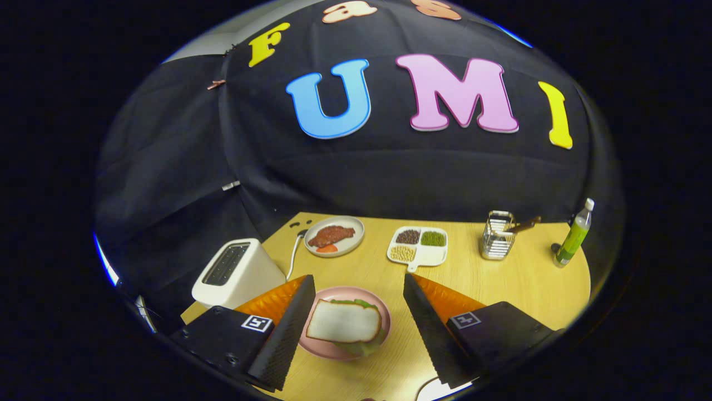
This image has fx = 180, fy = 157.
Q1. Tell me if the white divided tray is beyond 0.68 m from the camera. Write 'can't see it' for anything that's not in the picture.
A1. no

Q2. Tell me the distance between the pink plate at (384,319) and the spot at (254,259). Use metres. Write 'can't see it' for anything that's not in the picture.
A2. approximately 0.277 m

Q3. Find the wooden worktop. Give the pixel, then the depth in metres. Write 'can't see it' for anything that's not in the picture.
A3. (501,278), 0.292 m

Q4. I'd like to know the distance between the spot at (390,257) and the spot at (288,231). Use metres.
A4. approximately 0.407 m

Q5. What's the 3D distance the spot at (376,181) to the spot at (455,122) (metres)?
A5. approximately 0.334 m

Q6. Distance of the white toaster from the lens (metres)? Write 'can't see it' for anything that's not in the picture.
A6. approximately 0.234 m

